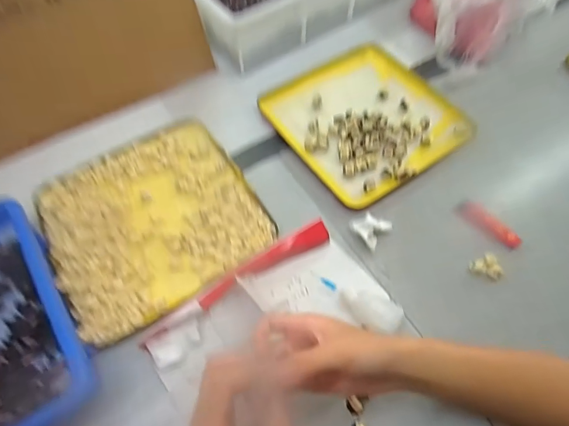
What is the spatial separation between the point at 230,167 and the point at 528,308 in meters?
0.39

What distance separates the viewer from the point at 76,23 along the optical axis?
44.9 centimetres

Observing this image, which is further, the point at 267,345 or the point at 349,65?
the point at 349,65

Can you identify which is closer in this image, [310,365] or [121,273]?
[310,365]

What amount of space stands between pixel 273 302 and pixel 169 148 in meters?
0.26

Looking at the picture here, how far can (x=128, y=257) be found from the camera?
413 mm

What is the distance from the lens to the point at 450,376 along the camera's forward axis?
0.975ft

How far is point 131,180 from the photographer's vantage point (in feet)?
1.53

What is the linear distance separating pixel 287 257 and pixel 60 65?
405mm

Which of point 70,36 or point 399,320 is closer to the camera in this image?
point 399,320

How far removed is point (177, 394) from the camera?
34.2cm

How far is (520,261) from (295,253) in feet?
0.87

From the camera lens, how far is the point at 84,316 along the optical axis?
1.222 feet

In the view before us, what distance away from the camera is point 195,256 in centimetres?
41.2

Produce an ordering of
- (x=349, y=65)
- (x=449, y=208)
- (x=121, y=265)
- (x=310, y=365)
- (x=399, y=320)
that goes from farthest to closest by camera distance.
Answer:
1. (x=349, y=65)
2. (x=449, y=208)
3. (x=121, y=265)
4. (x=399, y=320)
5. (x=310, y=365)

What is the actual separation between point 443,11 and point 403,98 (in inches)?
5.51

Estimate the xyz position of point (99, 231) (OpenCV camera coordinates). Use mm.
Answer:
(-224, 23, 424)

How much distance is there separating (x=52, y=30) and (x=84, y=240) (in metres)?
0.27

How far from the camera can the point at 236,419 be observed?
0.24m

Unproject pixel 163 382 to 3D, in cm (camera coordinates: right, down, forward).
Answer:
(-12.1, 16.9, 34.9)

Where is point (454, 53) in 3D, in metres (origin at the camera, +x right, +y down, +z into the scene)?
(0.264, -0.247, 0.541)

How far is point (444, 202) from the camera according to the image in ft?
1.48

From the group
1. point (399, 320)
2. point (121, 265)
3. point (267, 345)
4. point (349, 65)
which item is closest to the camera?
point (267, 345)
